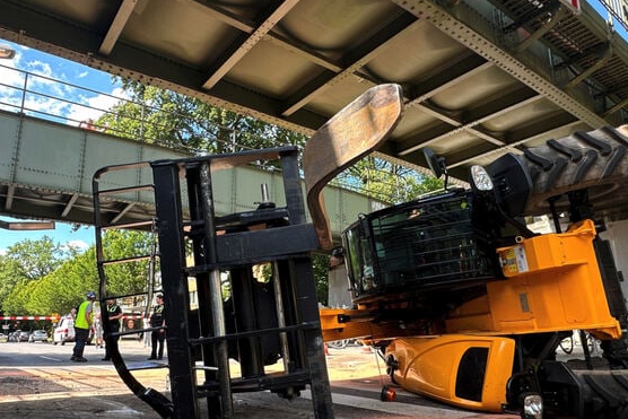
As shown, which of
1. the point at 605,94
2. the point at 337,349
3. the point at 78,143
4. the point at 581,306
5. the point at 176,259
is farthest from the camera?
the point at 337,349

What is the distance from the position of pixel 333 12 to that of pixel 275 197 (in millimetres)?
8064

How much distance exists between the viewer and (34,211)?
12.6 metres

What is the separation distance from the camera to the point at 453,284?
4.75 metres

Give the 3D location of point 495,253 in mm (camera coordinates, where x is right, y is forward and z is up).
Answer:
(1721, 4795, -418)

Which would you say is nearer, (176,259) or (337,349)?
(176,259)

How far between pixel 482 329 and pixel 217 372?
3.25 metres

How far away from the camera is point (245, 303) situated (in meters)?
3.10

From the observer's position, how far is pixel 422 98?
22.9 ft

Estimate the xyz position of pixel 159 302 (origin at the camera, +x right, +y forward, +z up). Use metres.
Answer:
(-1.11, 3.42, -0.66)

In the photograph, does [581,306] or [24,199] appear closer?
[581,306]

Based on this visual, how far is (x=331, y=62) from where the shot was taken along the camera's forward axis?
6.21 metres

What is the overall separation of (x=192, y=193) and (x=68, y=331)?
109ft

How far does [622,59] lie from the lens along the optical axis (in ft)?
24.8

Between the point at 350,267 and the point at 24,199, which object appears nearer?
the point at 350,267

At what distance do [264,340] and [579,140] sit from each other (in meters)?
3.28

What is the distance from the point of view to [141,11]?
530cm

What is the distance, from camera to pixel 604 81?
26.8 feet

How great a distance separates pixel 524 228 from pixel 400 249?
1.17 metres

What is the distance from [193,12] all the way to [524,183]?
391 centimetres

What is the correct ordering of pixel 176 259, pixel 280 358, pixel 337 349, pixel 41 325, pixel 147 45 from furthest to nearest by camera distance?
pixel 41 325
pixel 337 349
pixel 147 45
pixel 280 358
pixel 176 259

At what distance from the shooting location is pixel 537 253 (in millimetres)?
4389

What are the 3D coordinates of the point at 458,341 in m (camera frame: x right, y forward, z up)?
(1.37, 4.80, -1.27)
